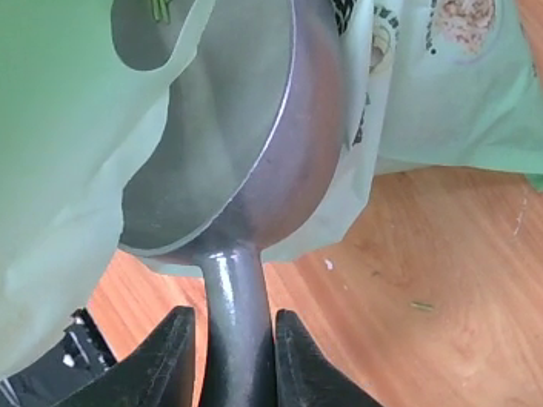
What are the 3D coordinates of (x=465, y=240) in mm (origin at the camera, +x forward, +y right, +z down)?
(317, 102, 20)

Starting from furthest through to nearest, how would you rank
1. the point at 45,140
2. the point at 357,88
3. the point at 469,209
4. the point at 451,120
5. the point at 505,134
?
the point at 469,209, the point at 505,134, the point at 451,120, the point at 357,88, the point at 45,140

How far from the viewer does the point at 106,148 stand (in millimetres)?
110

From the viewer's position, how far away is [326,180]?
14.3 centimetres

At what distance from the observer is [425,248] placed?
0.32m

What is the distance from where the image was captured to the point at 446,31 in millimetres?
246

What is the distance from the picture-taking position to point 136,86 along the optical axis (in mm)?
109

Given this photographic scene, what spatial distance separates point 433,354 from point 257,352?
0.22 meters

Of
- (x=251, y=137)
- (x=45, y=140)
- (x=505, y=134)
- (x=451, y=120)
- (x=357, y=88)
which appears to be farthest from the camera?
(x=505, y=134)

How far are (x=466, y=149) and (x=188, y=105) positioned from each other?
0.18 metres

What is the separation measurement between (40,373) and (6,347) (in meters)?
0.28

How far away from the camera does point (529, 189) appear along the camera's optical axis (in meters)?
0.31

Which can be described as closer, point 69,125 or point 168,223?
point 69,125

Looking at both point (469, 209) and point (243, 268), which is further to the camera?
point (469, 209)

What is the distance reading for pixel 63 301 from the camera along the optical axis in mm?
113

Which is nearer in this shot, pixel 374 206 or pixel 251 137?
pixel 251 137

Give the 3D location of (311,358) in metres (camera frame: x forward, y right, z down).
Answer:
(0.108, 0.007, 0.029)

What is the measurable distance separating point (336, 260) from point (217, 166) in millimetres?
211

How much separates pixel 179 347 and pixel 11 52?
6.1cm

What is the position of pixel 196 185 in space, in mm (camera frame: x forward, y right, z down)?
(130, -16, -4)

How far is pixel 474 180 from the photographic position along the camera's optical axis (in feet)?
1.05

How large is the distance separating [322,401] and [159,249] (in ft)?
0.18

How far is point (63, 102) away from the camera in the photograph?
0.10m
